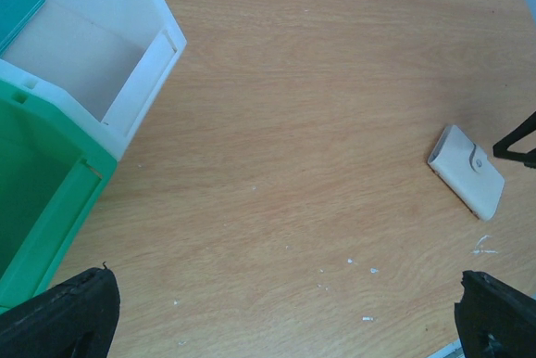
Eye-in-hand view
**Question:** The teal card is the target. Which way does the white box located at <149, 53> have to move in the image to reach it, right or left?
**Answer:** left

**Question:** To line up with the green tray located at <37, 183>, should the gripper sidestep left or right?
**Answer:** left

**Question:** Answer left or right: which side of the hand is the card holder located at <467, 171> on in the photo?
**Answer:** right

